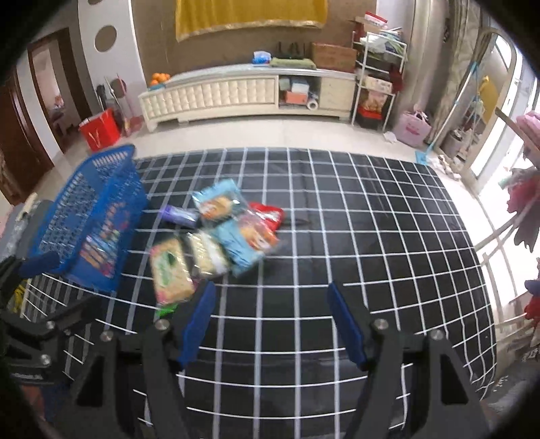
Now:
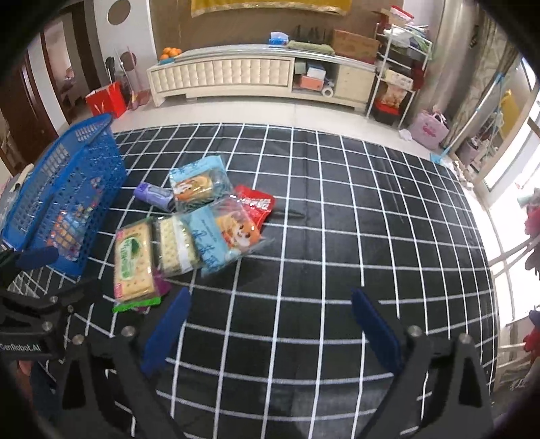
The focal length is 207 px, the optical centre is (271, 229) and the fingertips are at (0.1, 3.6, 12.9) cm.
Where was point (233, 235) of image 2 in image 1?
[256, 241]
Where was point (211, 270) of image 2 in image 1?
[242, 270]
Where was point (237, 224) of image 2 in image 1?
[258, 232]
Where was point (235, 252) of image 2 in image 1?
[260, 254]
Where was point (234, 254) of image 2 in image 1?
[259, 255]
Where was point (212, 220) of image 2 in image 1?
[237, 231]
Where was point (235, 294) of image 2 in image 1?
[262, 288]
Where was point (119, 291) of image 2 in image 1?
[162, 297]
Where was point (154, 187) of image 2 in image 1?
[178, 209]
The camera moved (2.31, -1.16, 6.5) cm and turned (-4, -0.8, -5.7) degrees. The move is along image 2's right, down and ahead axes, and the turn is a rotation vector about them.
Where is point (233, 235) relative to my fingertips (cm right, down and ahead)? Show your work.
In image 1: (256, 241)
Lens distortion: small
Without the rotation = (256, 241) rotated by (4, 0.8, 5.7) degrees = (259, 225)
Parallax in x = 259 - 233 = 26 px
Pixels from centre = 259 - 271 = -12 px
Depth = (focal length × move right - pixels from centre × move ahead) / parallax = (207 × 2.31 - (-12) × 6.5) / 26 = (478.17 - (-78)) / 26 = 556.17 / 26 = 21.4 cm
Right of the camera = (x - centre x) × depth / focal length = (233 - 271) × 21.4 / 207 = -3.9 cm
Down from the camera = (y - centre y) × depth / focal length = (235 - 229) × 21.4 / 207 = 0.6 cm
Offset = (right, down, depth) - fingertips = (-3.9, 0.6, 21.4) - (0.1, 3.6, 12.9) = (-4.0, -3.0, 8.5) cm
Is that point where the fingertips would close? no
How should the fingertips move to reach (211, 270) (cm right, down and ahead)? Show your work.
In image 1: (242, 270)
Lens distortion: too large to triangulate
Estimated depth ≈ 20.6 cm
Right of the camera ≈ -6.2 cm
Down from the camera ≈ 4.3 cm
Offset = (right, down, depth) - fingertips = (-6.2, 4.3, 20.6) - (0.1, 3.6, 12.9) = (-6.3, 0.7, 7.7) cm
Is that point where the fingertips would close? no
